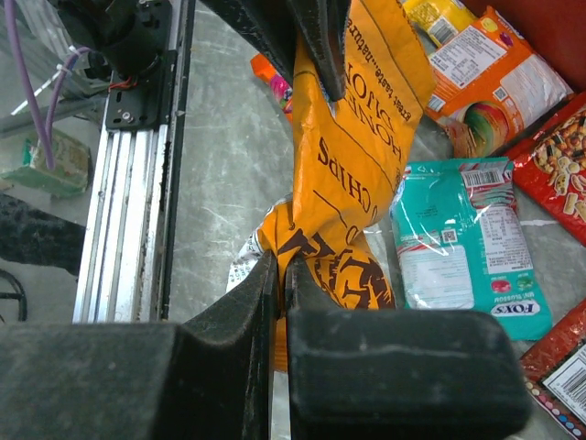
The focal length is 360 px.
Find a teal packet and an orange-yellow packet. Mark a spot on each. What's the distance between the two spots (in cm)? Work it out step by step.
Teal packet: pixel (464, 258), depth: about 32.3 cm
Orange-yellow packet: pixel (497, 86), depth: about 35.6 cm
Gap across the image: about 17.5 cm
Depth gap = 35.6 - 32.3 = 3.3 cm
Straight-line distance = sqrt(gap across the image^2 + depth gap^2) = sqrt(17.5^2 + 3.3^2) = 17.8 cm
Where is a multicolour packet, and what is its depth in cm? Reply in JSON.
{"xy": [554, 364], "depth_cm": 30.6}
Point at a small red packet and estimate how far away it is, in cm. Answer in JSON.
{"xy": [550, 159], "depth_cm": 34.4}
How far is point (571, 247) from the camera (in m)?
0.345
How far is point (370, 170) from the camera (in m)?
0.182
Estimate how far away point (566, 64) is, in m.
0.356
